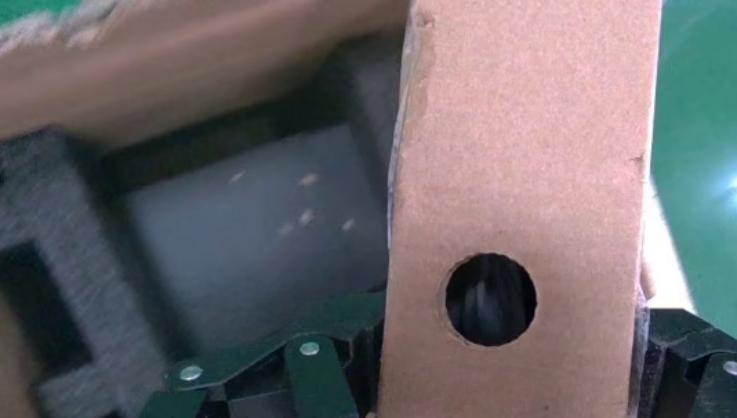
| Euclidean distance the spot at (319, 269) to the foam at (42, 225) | 9 inches |
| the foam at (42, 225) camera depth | 17 inches |
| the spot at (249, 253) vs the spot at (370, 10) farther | The spot at (249, 253) |
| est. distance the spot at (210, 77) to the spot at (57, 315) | 8 inches |
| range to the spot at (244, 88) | 20 inches |
